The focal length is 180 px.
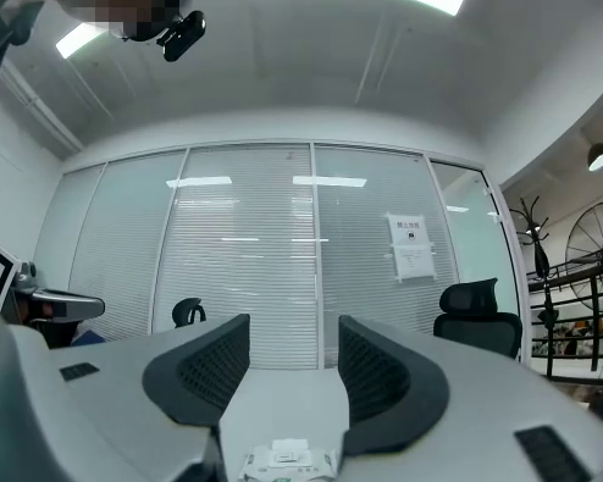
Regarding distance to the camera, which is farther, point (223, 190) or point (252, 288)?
point (223, 190)

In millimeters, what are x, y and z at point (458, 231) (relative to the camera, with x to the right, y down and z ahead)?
(1336, -64, 1325)

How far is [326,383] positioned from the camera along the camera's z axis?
0.775 metres

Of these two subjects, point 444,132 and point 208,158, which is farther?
point 444,132

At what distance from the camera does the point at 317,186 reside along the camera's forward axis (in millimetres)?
1310

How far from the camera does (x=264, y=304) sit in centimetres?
105.4

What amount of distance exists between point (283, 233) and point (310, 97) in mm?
1532

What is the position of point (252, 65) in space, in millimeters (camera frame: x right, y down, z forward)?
(-554, -2025, 1577)

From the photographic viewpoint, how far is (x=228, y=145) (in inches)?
54.34

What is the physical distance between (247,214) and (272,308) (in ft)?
2.073

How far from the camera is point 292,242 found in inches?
46.32

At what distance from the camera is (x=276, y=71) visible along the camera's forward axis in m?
1.667

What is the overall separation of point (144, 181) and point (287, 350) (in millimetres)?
1734

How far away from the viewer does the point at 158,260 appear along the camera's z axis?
1.072 metres

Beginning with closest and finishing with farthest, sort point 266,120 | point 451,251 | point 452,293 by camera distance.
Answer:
point 452,293 < point 451,251 < point 266,120

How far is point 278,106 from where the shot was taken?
1560mm

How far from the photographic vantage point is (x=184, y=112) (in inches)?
59.26

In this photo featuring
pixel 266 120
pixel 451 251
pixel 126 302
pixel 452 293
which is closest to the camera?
pixel 452 293

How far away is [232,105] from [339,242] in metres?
1.719

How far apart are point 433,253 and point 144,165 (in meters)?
2.547

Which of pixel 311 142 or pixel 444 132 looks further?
pixel 444 132

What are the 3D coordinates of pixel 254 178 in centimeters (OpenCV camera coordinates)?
(-34.8, -46.2, 130.3)

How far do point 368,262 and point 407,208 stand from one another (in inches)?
22.27
